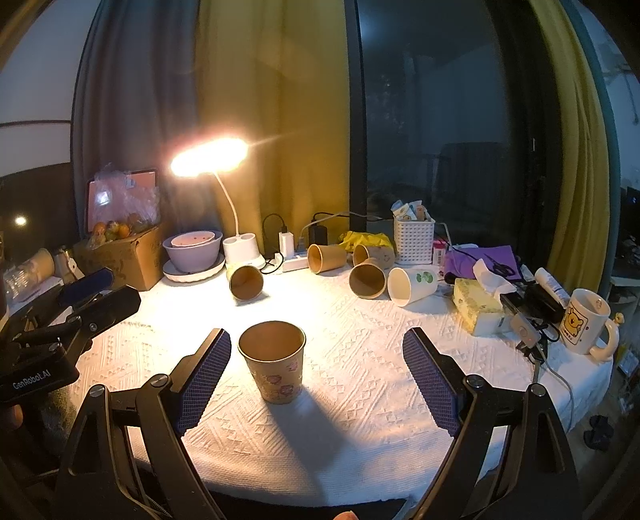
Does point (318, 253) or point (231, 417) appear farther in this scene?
point (318, 253)

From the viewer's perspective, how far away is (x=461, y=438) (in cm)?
4.5

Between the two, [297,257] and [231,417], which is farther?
[297,257]

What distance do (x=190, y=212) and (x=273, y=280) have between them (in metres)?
0.330

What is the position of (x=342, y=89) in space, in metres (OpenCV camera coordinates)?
(0.062, -0.420, 0.488)

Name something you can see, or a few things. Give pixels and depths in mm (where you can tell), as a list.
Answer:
- cardboard box (120,256): 450 mm
- tissue pack (478,304): 338 mm
- bear mug (584,326)
- white basket (414,240): 590 mm
- lit desk lamp (210,156): 435 mm

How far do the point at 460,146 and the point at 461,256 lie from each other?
58.9 cm

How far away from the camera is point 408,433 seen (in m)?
0.206

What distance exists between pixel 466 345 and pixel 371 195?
575 millimetres

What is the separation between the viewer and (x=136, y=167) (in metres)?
0.556

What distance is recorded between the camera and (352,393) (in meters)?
0.270

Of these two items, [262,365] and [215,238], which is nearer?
[262,365]

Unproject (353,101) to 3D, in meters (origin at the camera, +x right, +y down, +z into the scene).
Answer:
(0.102, -0.448, 0.574)

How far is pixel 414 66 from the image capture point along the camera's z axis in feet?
2.166

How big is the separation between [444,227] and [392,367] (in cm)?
41.7

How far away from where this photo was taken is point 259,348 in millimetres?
277

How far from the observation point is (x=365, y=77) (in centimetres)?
63.6

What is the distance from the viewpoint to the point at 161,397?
0.061m
